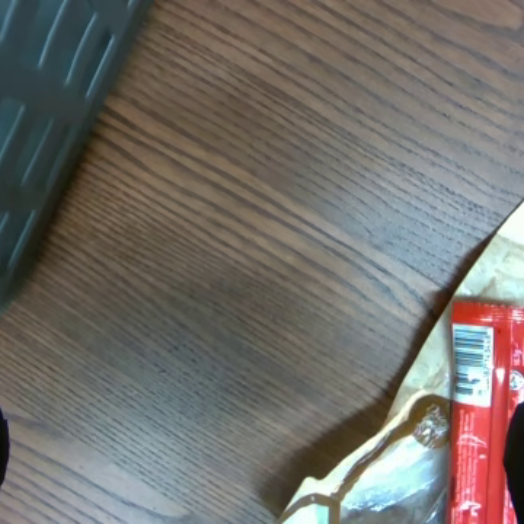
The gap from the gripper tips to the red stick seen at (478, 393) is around 14.0cm.
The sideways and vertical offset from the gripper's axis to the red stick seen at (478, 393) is 9.5cm to the right and 6.2cm down.
